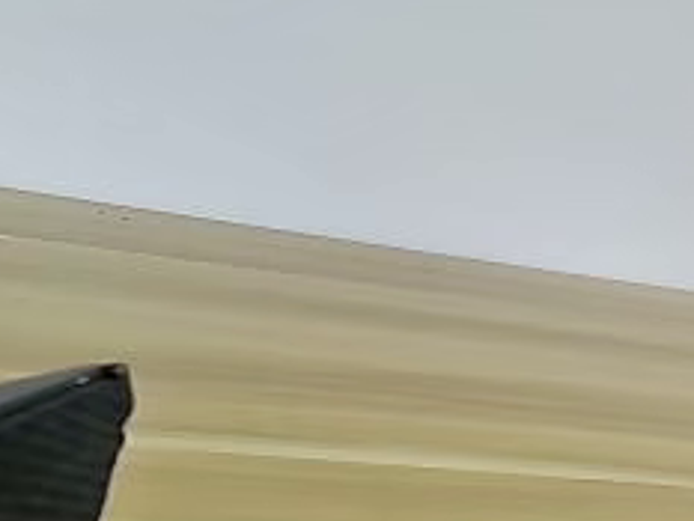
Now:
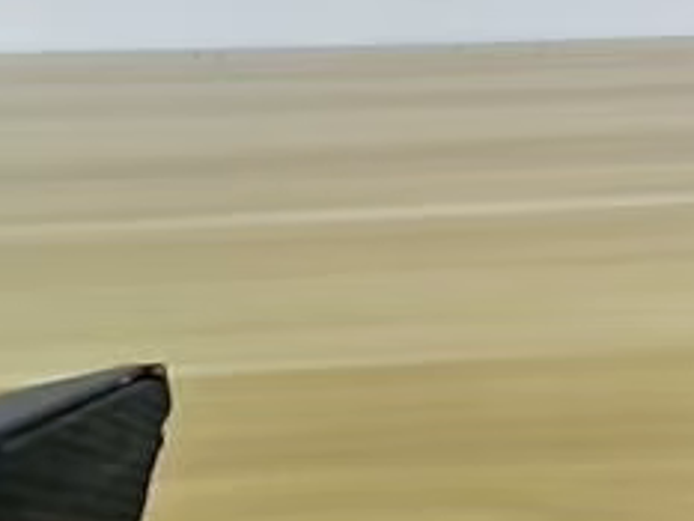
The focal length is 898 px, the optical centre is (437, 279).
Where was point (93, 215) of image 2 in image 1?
hidden
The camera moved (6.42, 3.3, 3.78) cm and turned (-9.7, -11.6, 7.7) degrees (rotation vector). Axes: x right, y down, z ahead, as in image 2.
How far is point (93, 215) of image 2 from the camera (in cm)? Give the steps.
In image 1: hidden, so can't triangulate
Estimated depth ≈ 33.2 cm
